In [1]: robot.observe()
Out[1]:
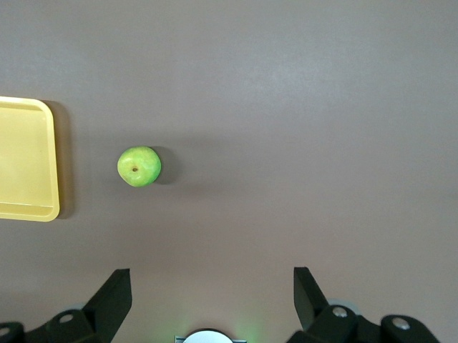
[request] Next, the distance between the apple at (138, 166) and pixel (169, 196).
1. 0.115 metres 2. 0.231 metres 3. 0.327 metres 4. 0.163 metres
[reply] 1
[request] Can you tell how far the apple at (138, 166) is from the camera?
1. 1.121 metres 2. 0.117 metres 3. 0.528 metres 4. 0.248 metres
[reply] 3
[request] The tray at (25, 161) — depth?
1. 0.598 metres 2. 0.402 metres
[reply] 1
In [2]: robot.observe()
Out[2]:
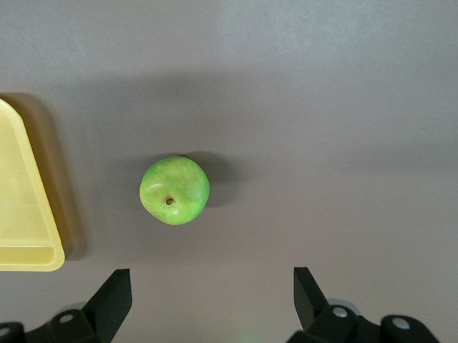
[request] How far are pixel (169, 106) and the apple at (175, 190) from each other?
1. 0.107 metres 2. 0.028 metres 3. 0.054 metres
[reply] 1
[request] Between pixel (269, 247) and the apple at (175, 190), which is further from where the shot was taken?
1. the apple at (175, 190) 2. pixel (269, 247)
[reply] 2
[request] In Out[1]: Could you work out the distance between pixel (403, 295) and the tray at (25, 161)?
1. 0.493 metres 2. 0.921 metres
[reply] 2
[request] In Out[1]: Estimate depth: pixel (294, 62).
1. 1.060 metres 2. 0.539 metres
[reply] 2
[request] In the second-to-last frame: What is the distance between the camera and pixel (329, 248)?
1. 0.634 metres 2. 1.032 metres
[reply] 1
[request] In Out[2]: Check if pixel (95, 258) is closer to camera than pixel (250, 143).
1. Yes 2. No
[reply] 2
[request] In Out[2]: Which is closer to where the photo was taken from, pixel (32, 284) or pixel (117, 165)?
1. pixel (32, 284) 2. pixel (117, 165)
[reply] 2
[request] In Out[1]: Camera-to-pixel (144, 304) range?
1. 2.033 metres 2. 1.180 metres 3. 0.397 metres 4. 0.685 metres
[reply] 4
